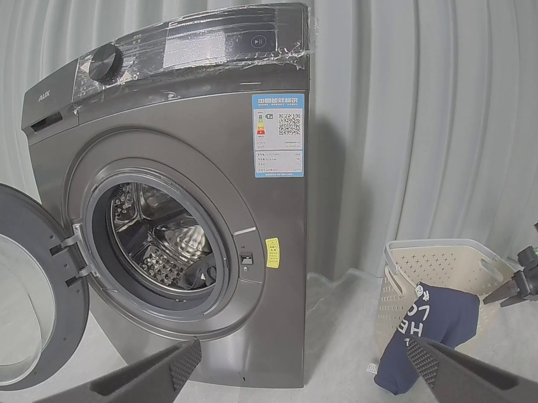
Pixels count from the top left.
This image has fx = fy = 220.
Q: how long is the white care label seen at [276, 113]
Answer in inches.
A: Around 4.3 inches.
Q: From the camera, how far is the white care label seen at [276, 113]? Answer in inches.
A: Around 10.2 inches.
